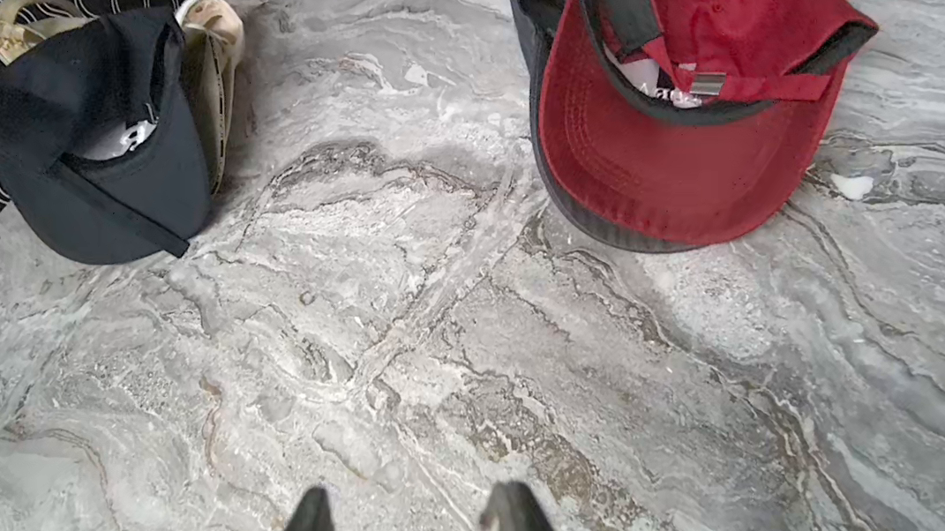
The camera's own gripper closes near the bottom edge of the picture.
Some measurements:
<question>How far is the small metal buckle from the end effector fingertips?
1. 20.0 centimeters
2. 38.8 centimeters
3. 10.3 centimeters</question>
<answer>2</answer>
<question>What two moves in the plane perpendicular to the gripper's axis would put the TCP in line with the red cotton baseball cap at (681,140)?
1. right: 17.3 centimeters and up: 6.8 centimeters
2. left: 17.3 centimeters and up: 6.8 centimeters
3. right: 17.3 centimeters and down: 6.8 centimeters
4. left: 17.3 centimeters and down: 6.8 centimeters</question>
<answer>3</answer>
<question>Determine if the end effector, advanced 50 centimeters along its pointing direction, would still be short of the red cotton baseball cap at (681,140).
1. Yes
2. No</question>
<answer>2</answer>
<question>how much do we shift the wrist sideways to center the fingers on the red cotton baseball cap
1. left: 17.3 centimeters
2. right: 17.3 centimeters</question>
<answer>2</answer>
